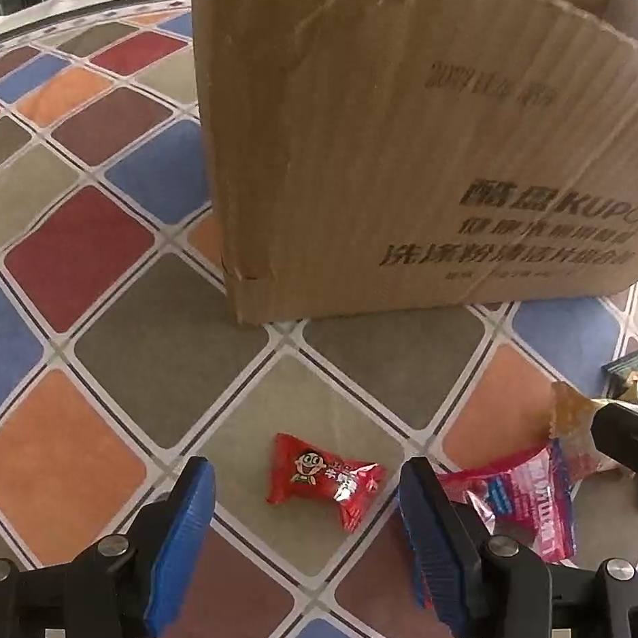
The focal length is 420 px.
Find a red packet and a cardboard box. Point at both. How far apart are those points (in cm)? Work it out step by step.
Red packet: at (303, 469), depth: about 15.5 cm
Cardboard box: at (439, 110), depth: about 7.8 cm
Difference across the image: about 10.2 cm
Depth difference = 15.5 - 7.8 = 7.7 cm
Total distance = sqrt(difference across the image^2 + depth difference^2) = sqrt(10.2^2 + 7.7^2) = 12.8 cm
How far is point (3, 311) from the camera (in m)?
0.171
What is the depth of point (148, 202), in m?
0.200
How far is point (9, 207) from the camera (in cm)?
19.3
